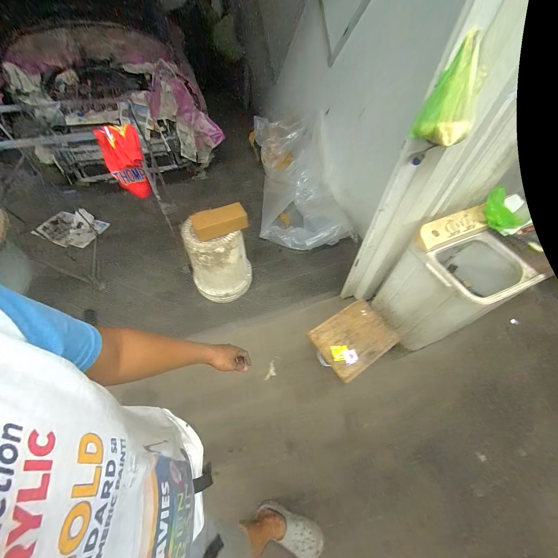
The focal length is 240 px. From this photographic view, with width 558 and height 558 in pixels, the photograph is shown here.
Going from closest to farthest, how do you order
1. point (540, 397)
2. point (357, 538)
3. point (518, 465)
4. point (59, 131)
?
point (357, 538) → point (518, 465) → point (540, 397) → point (59, 131)

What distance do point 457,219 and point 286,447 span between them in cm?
136.7

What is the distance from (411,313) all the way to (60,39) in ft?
9.403

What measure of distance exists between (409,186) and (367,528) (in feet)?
4.860

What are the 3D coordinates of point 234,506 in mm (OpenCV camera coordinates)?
(-200, 1028, 1073)

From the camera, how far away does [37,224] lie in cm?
202.2

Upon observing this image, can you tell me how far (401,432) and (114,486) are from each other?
4.789 ft

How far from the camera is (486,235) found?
1.122 meters

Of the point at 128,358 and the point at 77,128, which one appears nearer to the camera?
the point at 128,358

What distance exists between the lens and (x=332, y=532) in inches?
40.77

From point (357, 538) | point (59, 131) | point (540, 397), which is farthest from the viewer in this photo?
point (59, 131)

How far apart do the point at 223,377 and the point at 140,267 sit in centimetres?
116.2

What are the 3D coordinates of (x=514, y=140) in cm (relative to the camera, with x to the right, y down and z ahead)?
(94.7, -55.9, 95.7)

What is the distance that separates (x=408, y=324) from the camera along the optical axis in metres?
1.268

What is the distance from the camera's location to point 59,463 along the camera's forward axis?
17.9cm

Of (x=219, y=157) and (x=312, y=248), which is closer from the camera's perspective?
(x=312, y=248)

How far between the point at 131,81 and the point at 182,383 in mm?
2343

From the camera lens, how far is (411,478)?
111.8 cm

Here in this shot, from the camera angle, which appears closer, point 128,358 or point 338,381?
point 128,358

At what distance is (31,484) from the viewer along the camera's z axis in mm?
162

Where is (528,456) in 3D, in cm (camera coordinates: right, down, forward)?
(125.6, 89.1, 119.7)

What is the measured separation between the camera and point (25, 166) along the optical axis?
186.4 cm

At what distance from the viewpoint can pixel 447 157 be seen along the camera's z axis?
0.877 metres
